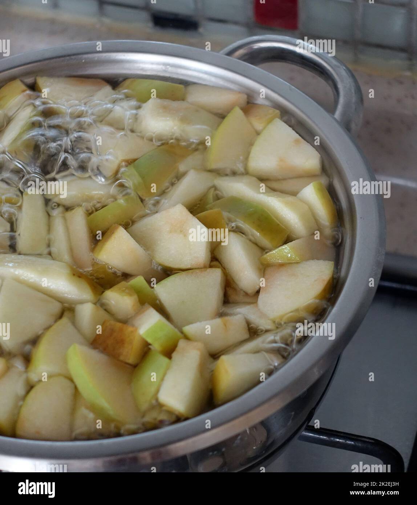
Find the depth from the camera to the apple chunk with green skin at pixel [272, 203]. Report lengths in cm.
about 43.5 centimetres
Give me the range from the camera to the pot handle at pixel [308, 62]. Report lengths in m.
about 0.475 metres
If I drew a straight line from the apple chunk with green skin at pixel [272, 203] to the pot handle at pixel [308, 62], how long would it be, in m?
about 0.093 metres
